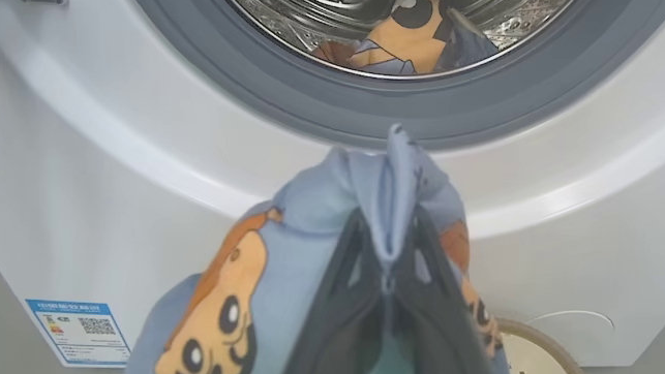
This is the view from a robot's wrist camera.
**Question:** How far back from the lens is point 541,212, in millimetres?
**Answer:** Somewhere near 360 mm.

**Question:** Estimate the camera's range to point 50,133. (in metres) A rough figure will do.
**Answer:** Around 0.32 m.

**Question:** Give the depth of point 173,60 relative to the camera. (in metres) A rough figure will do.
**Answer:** Estimated at 0.29 m.

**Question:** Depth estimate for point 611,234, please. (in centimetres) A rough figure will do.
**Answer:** Roughly 37 cm.

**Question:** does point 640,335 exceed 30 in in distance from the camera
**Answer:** No.

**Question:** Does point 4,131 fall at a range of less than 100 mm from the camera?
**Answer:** No.

